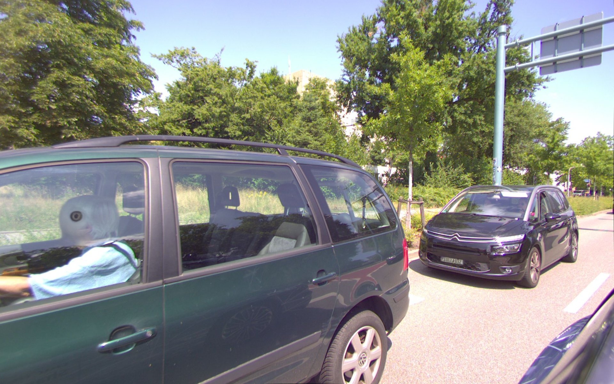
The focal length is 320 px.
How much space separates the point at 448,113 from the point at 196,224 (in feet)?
79.7

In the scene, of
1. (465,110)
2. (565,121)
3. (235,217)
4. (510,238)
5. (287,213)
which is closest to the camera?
(235,217)

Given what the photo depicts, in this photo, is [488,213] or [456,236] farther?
[488,213]

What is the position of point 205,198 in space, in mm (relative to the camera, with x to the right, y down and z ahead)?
(-497, 52, 1614)

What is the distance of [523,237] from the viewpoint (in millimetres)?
4751

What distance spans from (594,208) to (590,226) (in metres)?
9.52

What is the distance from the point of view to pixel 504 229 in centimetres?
480

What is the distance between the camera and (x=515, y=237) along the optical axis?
15.8 feet

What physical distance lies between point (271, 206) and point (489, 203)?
6.26 m

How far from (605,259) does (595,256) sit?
14.2 inches

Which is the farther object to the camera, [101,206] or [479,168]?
[479,168]

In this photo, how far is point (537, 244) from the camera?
5.30 meters

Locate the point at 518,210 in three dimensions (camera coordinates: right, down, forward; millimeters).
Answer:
(4432, 436, 6518)

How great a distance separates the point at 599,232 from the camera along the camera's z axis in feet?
37.2

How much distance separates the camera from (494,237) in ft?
15.9

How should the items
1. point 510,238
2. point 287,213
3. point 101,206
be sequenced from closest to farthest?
1. point 101,206
2. point 287,213
3. point 510,238

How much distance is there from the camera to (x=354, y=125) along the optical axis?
9180mm

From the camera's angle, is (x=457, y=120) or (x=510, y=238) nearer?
(x=510, y=238)

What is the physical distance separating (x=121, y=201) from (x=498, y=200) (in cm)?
755

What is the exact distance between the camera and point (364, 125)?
29.6 feet

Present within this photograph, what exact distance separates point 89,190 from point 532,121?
132 feet

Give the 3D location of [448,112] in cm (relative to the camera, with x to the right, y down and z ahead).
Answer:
(1083, -545, 2368)

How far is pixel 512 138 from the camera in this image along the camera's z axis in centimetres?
3297
